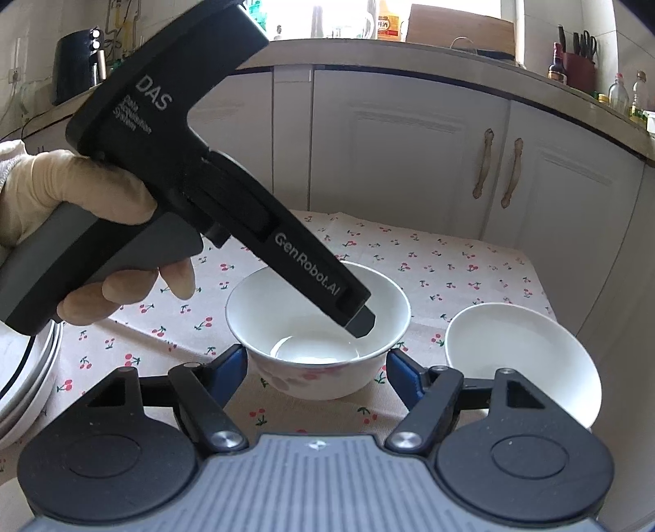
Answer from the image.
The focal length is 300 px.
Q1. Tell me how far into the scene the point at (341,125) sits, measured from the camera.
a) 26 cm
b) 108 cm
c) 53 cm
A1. c) 53 cm

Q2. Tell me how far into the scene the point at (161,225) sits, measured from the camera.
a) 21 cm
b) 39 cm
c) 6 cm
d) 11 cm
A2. d) 11 cm

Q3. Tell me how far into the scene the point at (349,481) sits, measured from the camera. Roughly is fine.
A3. 4 cm

